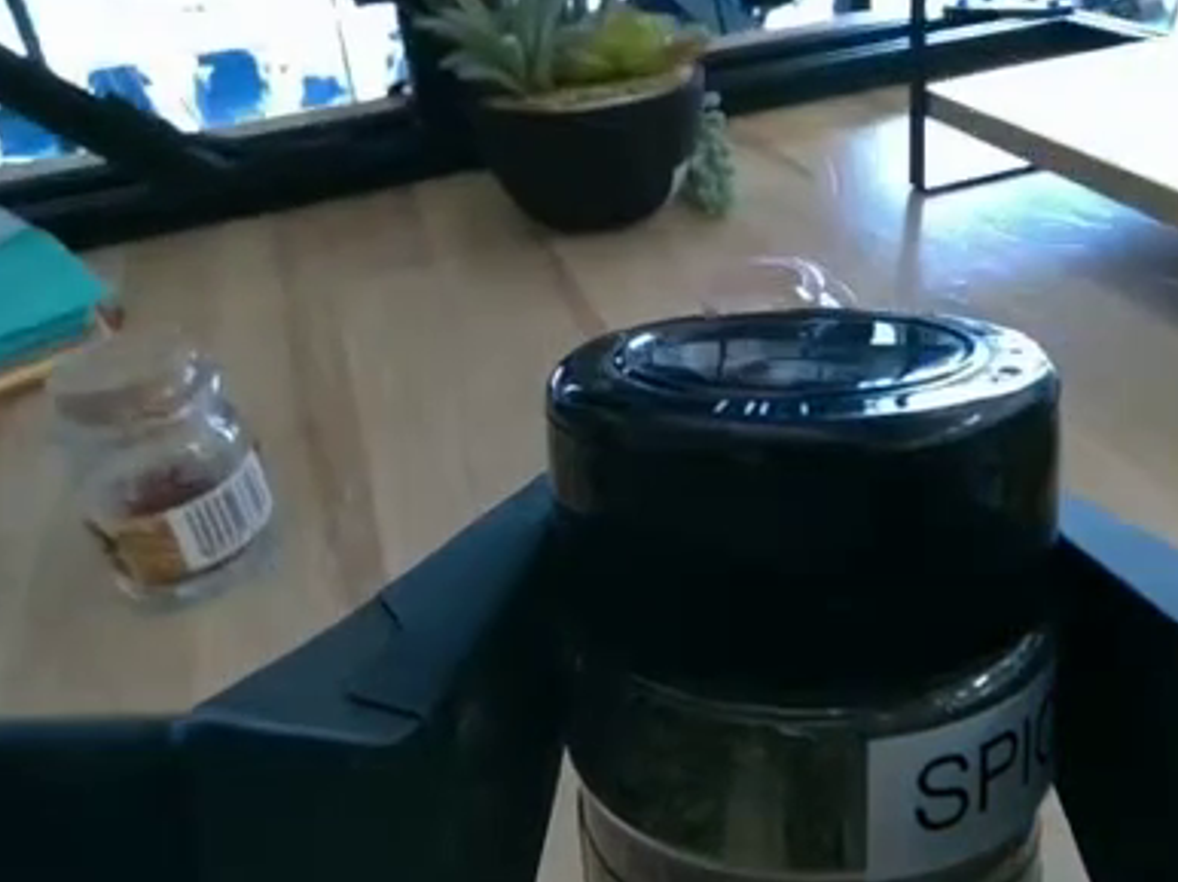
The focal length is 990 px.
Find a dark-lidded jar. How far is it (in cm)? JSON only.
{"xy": [807, 593], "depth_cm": 7.0}
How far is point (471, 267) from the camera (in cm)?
40.6
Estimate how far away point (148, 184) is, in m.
0.466
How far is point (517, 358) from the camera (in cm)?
33.6
